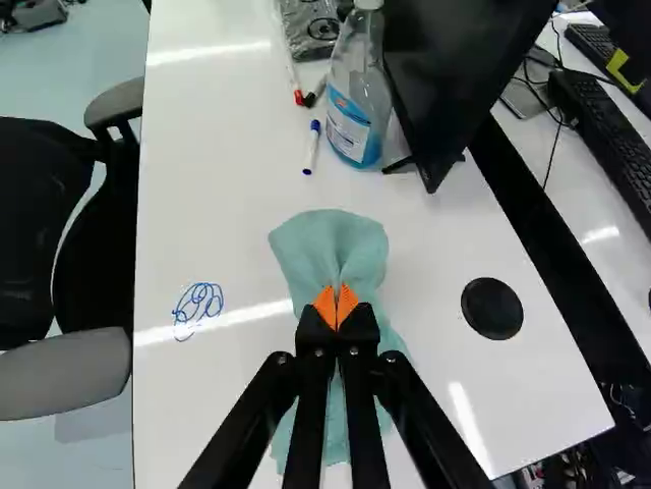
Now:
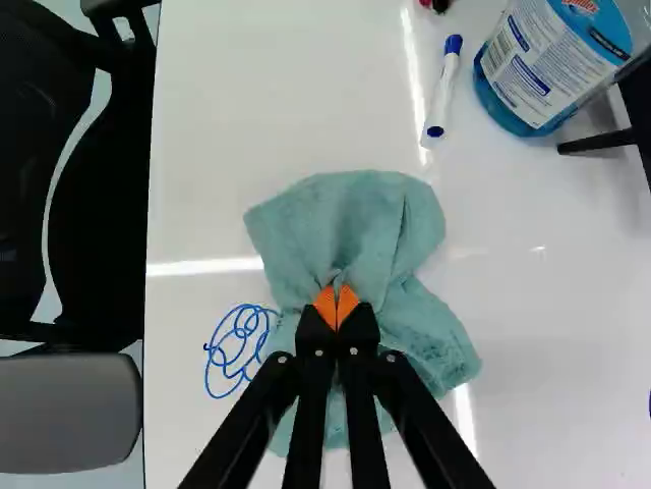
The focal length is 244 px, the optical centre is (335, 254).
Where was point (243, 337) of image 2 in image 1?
[197, 302]
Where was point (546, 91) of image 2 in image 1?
[352, 143]
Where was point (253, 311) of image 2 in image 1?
[203, 286]
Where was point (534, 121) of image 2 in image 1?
[358, 159]
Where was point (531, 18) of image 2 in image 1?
[332, 111]
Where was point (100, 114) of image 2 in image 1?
[97, 191]
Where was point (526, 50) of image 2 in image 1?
[336, 125]
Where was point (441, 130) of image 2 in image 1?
[310, 171]
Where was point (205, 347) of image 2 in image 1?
[173, 312]
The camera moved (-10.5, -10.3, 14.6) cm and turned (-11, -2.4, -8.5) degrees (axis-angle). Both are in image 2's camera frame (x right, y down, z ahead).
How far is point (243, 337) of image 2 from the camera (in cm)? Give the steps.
In image 1: (197, 302)
Lens distortion: small
Corrected for the turn = (197, 302) rotated by (11, 2.4, 8.5) degrees = (210, 235)
Shift in y = 235 - 337 = -102 px
Pixels from centre = 235 - 254 = -19 px
Depth = (focal length · move down - pixels from centre · move ahead) / shift = (244 · (-10.3) - (-19) · 14.6) / (-102) = (-2513.2 - (-277.4)) / (-102) = -2235.8 / (-102) = 21.9 cm
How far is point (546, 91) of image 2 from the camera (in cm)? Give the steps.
In image 1: (352, 143)
Lens distortion: small
Corrected for the turn = (352, 143) rotated by (11, 2.4, 8.5) degrees = (387, 85)
Shift in x = 387 - 546 = -159 px
Pixels from centre = 387 - 335 = 52 px
Depth = (focal length · move right - pixels from centre · move ahead) / shift = (244 · (-10.5) - 52 · 14.6) / (-159) = (-2562 - 759.2) / (-159) = -3321.2 / (-159) = 20.9 cm
